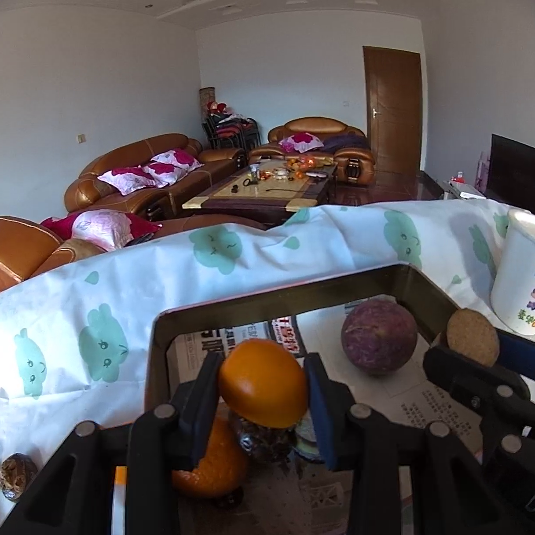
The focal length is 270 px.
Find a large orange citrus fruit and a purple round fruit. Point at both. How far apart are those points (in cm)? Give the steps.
Large orange citrus fruit: at (261, 379), depth: about 9.5 cm
Purple round fruit: at (379, 334), depth: about 14.3 cm
Difference in the image plane: about 6.8 cm
Depth difference = 14.3 - 9.5 = 4.8 cm
Distance = sqrt(difference in the image plane^2 + depth difference^2) = sqrt(6.8^2 + 4.8^2) = 8.3 cm
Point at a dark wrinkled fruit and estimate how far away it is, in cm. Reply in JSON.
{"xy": [266, 445], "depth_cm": 11.1}
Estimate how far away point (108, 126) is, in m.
2.133
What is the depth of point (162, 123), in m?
2.898
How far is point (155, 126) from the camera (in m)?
2.783
